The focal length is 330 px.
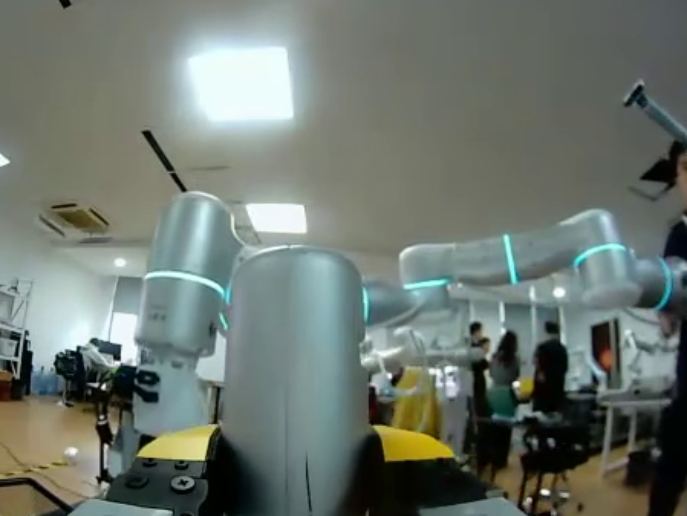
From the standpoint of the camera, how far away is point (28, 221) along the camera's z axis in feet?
9.690

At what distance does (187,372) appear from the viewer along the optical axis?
290 millimetres

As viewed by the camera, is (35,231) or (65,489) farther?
(35,231)

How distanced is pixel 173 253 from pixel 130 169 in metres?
2.894

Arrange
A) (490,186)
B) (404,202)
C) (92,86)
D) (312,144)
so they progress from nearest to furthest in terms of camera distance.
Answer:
(92,86)
(312,144)
(490,186)
(404,202)

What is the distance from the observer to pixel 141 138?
2118 mm

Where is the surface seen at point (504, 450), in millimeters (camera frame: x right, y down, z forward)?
(1525, 1666, 2291)

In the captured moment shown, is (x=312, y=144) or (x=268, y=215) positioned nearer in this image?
(x=312, y=144)

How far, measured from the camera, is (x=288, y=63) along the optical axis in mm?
1583

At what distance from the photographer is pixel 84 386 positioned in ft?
11.248

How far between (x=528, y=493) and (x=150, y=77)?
3.877m

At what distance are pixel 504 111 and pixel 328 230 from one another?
2.367 meters

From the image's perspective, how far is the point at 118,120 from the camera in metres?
1.876

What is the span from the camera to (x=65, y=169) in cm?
222.4

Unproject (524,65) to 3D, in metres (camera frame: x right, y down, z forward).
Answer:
(1.150, -1.209, 1.515)

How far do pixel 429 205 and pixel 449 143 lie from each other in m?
0.935

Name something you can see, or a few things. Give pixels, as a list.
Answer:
- probe (294, 418)

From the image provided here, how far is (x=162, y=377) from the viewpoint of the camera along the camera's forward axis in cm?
26.2
